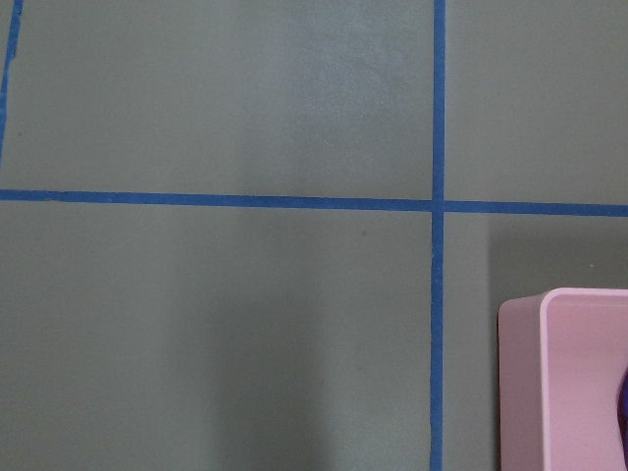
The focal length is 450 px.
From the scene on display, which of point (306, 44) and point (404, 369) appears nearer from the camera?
point (404, 369)

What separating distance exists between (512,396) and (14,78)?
51.6 centimetres

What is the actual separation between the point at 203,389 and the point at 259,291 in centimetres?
9.3

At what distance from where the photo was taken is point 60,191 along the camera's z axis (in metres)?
0.410

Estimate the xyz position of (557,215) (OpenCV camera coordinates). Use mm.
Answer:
(208, -16, 387)

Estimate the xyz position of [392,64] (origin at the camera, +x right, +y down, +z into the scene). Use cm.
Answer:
(7.1, -15.4, 40.9)

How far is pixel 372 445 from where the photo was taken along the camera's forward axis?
37.1cm

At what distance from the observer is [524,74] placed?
403 mm

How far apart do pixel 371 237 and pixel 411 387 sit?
5.06 inches

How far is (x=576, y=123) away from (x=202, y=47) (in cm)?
34.3

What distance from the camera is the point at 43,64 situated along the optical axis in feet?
1.398

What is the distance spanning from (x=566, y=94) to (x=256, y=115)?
0.905ft

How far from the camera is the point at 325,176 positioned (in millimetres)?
400

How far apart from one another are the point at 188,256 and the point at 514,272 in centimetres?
28.0

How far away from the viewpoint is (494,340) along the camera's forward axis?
377 millimetres

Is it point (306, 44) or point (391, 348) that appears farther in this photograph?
point (306, 44)

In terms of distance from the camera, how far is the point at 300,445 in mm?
373

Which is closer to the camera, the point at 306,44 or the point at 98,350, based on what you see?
the point at 98,350

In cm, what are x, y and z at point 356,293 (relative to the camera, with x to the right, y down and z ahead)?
(3.6, 5.1, 38.7)

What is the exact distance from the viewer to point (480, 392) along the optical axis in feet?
1.222

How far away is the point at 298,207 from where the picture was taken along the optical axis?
15.66 inches
